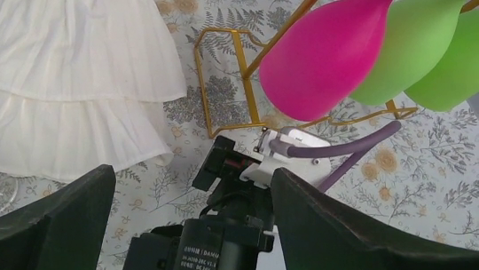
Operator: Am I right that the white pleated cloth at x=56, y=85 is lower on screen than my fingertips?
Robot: No.
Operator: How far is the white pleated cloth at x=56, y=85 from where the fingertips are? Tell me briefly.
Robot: Estimated at 324mm.
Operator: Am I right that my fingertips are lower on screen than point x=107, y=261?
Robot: No.
